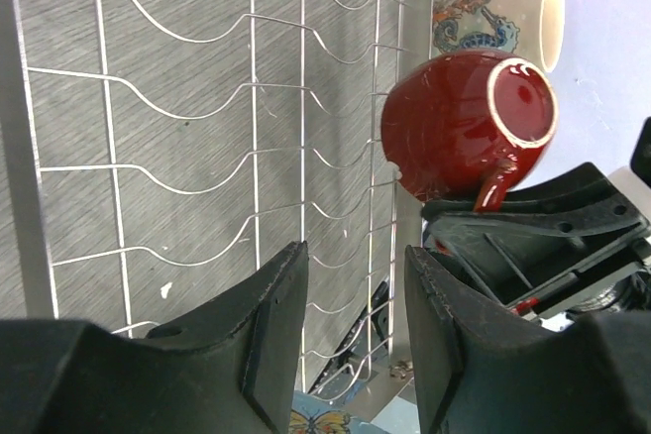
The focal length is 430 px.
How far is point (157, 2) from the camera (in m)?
0.24
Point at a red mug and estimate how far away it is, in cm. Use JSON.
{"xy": [471, 107], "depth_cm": 25.5}
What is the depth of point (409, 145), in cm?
28.1
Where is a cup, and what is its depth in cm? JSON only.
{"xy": [505, 17], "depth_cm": 40.7}
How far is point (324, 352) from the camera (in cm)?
41.5
